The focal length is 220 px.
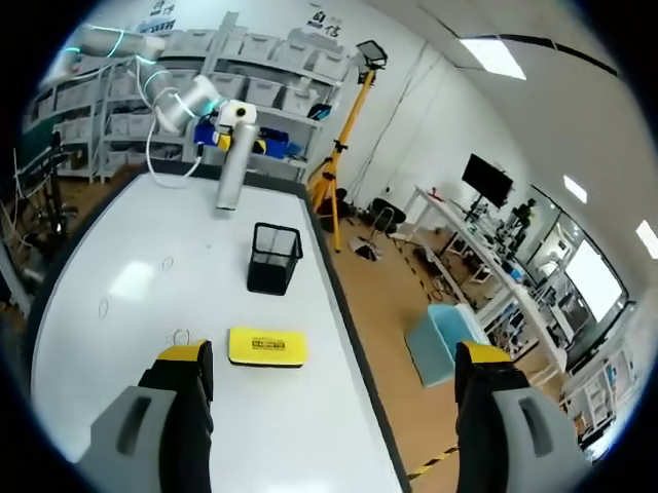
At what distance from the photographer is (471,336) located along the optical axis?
48.72 inches

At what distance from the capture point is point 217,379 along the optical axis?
0.217 meters

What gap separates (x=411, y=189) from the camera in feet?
9.797

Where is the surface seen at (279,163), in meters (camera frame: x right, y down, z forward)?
(-0.582, -0.925, 2.109)

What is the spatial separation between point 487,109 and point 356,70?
7.744 feet

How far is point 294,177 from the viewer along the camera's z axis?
7.392 ft

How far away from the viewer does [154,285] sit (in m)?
0.267

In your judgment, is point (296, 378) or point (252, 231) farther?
point (252, 231)

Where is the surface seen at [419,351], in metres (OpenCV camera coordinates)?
(0.580, 0.681, 1.274)

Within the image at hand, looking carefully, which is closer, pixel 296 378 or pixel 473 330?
pixel 296 378

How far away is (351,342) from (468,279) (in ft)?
10.295

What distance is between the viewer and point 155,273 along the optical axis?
11.10 inches

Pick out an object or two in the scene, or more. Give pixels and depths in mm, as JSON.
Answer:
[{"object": "eraser", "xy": [267, 346], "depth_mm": 263}, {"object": "holder", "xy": [273, 259], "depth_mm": 315}]

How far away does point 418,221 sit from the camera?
2.700 meters

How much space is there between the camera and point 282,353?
0.264 metres

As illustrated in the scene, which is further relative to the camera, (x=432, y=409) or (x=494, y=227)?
(x=494, y=227)

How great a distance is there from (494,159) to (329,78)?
3388 millimetres

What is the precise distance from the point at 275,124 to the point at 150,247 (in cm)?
212.1
